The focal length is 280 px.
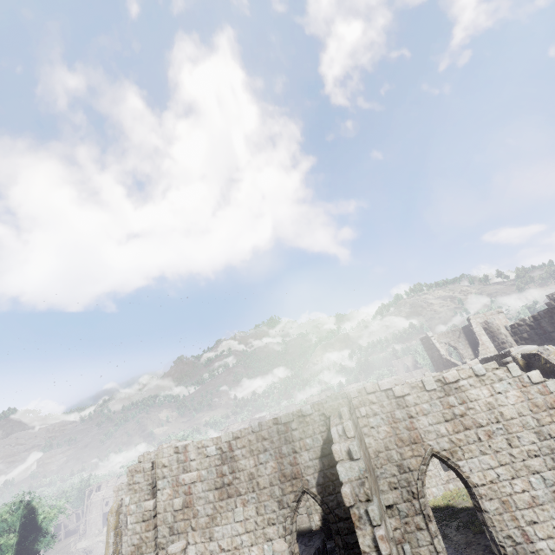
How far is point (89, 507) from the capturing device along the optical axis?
6469 cm

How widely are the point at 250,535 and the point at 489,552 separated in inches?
376

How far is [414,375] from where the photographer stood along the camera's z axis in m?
52.9

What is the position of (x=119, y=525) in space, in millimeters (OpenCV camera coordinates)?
(-11923, 18652, 20906)

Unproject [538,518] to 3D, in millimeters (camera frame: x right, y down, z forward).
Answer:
(8650, 7988, 9211)

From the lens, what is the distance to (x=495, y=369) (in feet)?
36.2

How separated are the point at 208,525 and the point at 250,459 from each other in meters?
2.99

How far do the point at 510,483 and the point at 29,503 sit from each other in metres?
40.1

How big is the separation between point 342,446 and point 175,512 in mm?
9386

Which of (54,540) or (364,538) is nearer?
(364,538)

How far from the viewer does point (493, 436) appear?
1023cm

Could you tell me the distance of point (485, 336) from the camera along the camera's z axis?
26859 millimetres

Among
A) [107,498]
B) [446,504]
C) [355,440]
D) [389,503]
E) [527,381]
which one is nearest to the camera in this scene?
[355,440]

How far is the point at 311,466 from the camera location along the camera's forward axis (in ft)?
37.5

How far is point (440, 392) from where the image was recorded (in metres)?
11.2

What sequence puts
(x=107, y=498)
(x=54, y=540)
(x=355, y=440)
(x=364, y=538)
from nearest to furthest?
(x=364, y=538)
(x=355, y=440)
(x=54, y=540)
(x=107, y=498)

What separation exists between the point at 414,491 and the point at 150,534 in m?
11.0

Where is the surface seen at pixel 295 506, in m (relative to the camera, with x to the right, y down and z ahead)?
(0.71, 9.12, 11.08)

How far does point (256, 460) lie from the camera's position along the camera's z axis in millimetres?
12117

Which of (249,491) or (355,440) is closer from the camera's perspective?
(355,440)

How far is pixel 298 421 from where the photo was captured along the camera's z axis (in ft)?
40.3

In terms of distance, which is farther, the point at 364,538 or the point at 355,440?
the point at 355,440

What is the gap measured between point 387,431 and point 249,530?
22.5ft
